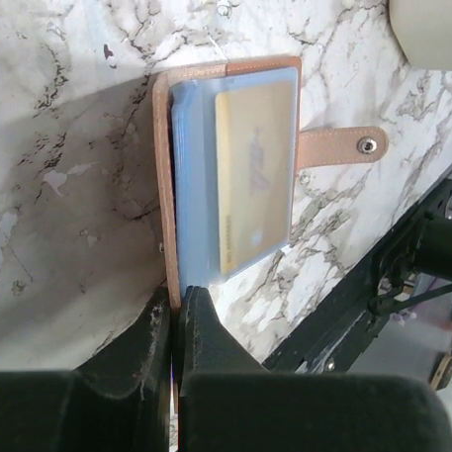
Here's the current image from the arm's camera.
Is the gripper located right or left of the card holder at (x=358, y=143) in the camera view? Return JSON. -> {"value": "left"}
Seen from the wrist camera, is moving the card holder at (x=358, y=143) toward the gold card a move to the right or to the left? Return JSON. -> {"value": "left"}
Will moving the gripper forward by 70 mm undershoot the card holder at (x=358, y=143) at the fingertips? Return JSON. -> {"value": true}
